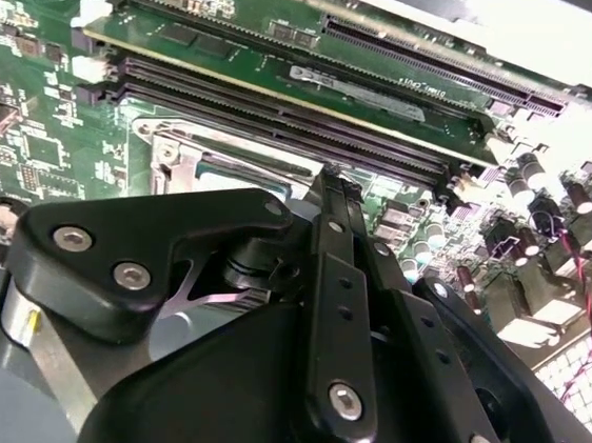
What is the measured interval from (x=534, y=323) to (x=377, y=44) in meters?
0.15

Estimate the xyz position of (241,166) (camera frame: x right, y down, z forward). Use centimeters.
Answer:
(-2.3, -2.3, 17.9)

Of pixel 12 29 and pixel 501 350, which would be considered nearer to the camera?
pixel 501 350

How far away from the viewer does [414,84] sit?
0.497ft

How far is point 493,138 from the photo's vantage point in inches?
5.64

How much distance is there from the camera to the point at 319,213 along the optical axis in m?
0.13

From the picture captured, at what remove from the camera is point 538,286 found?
0.19 metres

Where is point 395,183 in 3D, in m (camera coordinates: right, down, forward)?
(0.044, -0.017, 0.183)

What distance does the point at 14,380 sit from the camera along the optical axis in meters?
0.20

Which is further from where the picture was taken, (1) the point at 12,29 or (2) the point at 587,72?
(1) the point at 12,29

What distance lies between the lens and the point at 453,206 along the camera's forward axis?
16.5 centimetres

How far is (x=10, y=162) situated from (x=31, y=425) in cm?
12.4

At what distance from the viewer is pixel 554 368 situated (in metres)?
0.19

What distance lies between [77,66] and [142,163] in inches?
2.18

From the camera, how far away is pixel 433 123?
14.1 centimetres

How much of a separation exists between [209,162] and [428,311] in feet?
0.39

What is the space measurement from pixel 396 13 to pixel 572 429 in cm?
8.7

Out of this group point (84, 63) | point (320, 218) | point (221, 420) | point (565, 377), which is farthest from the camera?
point (565, 377)

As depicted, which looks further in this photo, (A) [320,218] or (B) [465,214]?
(B) [465,214]

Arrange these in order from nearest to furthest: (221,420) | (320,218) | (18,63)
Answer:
(221,420) < (320,218) < (18,63)

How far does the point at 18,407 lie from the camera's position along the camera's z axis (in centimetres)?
19.7

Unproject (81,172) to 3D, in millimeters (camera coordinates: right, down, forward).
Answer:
(-101, -23, 197)

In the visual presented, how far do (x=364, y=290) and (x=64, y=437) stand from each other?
0.18 meters
